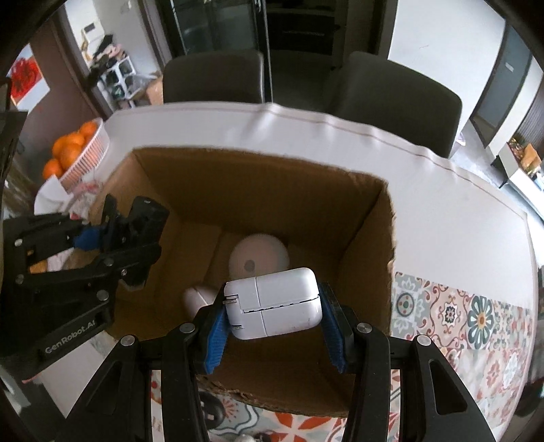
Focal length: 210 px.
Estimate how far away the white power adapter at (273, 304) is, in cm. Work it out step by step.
Physical span: about 4.2 cm
Edge pixels: (226, 313), (319, 296)
Apparent span = sqrt((319 - 226)^2 + (313 - 296)^2) = 95 px
Distance = focal length * physical span / apparent span = 210 * 4.2 / 95 = 9.3 cm
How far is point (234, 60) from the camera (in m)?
0.382
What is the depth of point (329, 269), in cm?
24.4
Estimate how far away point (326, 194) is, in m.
0.152
